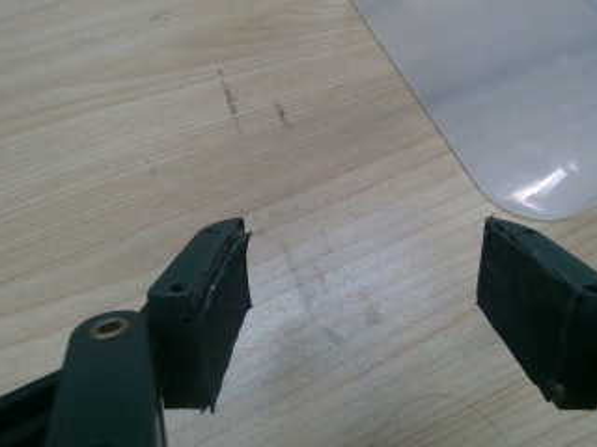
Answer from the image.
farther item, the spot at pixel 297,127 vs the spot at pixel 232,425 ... the spot at pixel 297,127
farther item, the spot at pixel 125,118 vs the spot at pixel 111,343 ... the spot at pixel 125,118
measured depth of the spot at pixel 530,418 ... 5.0 in
